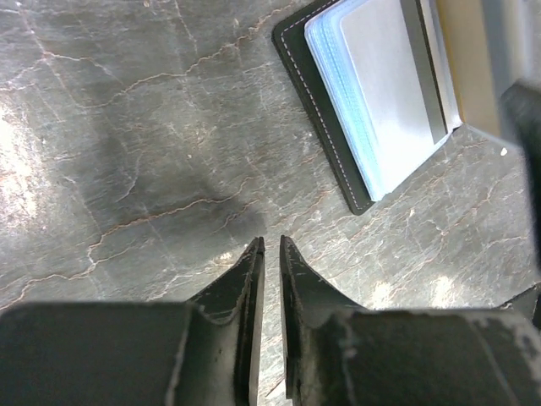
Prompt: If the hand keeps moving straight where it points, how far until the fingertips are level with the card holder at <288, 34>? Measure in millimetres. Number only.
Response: 60

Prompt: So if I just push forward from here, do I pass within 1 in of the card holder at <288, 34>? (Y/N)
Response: N

